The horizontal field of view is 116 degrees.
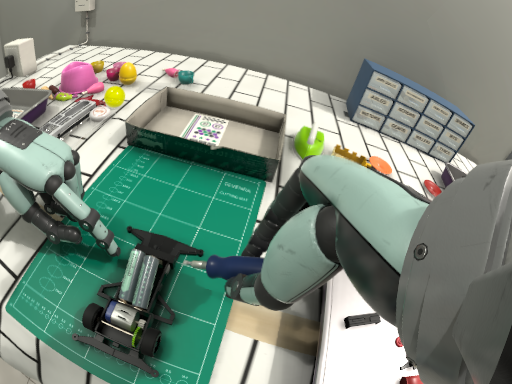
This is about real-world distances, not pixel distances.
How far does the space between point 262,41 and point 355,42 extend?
0.276m

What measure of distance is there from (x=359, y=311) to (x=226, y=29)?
0.778 meters

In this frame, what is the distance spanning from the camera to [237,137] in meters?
0.422

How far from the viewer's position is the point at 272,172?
1.137ft

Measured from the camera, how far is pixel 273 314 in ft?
0.754

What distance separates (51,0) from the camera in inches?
23.35

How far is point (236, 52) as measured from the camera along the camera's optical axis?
0.705 m

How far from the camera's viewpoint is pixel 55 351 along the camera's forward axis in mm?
147

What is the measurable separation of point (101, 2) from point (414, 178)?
3.702ft

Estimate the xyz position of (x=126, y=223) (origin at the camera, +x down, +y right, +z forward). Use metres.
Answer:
(0.036, -0.147, 0.261)

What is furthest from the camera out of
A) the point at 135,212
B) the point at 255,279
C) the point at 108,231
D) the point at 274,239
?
the point at 135,212

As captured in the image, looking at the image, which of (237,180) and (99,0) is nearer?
(237,180)

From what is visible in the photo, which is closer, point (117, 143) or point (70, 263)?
point (70, 263)

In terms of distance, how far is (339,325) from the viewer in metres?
0.229

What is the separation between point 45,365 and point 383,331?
1.188 feet

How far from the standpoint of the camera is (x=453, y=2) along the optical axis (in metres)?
0.420

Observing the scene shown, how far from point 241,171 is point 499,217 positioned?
331mm

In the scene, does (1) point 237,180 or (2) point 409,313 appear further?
(1) point 237,180

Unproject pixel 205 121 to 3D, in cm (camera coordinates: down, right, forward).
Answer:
(-12.6, -9.1, 43.7)

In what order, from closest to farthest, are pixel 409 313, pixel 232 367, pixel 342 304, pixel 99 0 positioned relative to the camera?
pixel 409 313
pixel 232 367
pixel 342 304
pixel 99 0

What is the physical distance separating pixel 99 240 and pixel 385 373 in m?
0.313

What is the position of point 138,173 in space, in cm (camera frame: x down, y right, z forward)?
(-2.5, -15.9, 31.7)

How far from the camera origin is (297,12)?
585 mm
